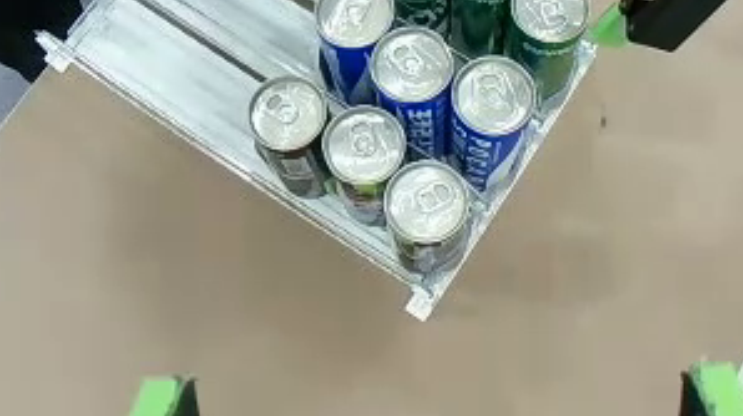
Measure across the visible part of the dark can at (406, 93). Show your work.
True span ≈ 4.3 cm
Opposite edges: (377, 93), (447, 93)
Apparent span = 447 - 377 = 70 px
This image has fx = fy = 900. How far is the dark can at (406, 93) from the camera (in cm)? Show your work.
Distance from the camera = focal length · true span / apparent span = 900 · 4.3 / 70 = 55.3 cm
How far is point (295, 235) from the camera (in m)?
0.657
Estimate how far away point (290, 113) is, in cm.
56.0
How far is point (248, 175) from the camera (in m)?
0.669
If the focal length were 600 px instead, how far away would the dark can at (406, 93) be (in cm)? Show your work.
Distance from the camera = focal length · true span / apparent span = 600 · 4.3 / 70 = 36.9 cm
